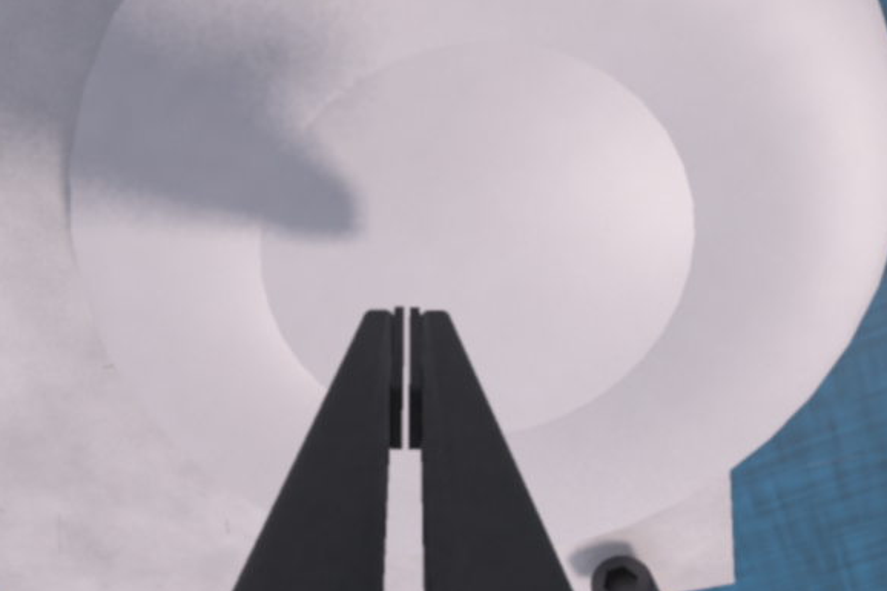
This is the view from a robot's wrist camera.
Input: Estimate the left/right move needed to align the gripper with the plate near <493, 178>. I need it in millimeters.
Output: right 24 mm
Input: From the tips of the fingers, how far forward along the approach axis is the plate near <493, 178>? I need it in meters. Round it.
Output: around 0.04 m
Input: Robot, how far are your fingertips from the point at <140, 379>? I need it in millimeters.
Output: around 95 mm
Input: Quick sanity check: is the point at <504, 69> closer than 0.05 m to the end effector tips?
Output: no
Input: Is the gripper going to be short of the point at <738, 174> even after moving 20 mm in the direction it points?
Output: yes
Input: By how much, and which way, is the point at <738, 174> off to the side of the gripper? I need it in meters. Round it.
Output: right 0.09 m
